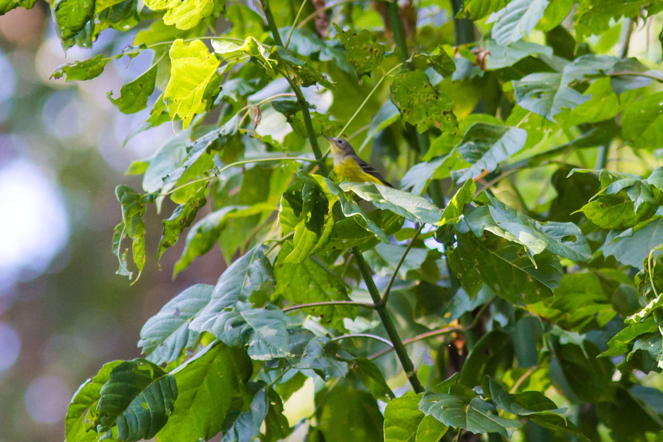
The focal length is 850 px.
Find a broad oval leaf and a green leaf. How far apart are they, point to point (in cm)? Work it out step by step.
Broad oval leaf: at (173, 325), depth ≈ 136.6 cm
Green leaf: at (528, 231), depth ≈ 110.1 cm
Offset in the image plane ≈ 53.0 cm
Depth offset = 136.6 - 110.1 = 26.5 cm
Straight-line distance = √(offset in the image plane² + depth offset²) = √(53.0² + 26.5²) = 59.3 cm
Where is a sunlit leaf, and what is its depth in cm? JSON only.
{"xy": [189, 79], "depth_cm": 114.8}
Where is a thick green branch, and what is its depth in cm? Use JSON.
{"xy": [388, 324], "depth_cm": 135.0}
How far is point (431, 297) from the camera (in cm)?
179.6
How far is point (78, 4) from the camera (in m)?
1.33
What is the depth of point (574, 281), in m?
1.61
